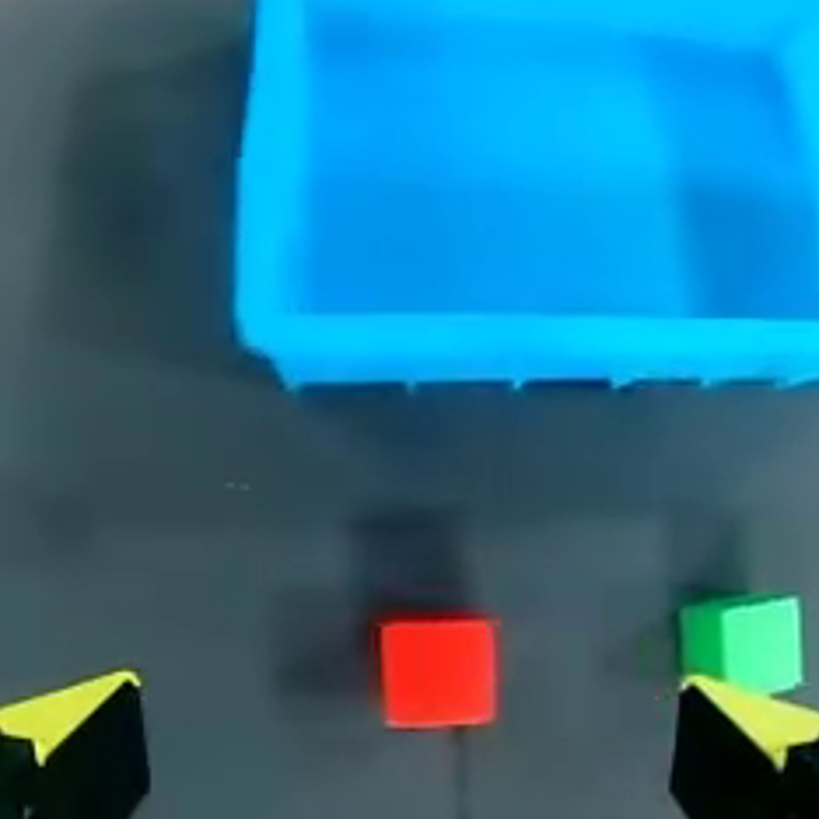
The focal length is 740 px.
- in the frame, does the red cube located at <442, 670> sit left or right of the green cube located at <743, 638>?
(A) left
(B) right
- A
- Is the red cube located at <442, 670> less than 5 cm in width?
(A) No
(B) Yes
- B
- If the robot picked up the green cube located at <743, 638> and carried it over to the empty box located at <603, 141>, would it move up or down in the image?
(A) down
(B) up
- B
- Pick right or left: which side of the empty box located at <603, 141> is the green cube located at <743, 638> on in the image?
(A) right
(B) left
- A
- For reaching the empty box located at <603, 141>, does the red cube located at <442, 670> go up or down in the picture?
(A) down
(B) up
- B
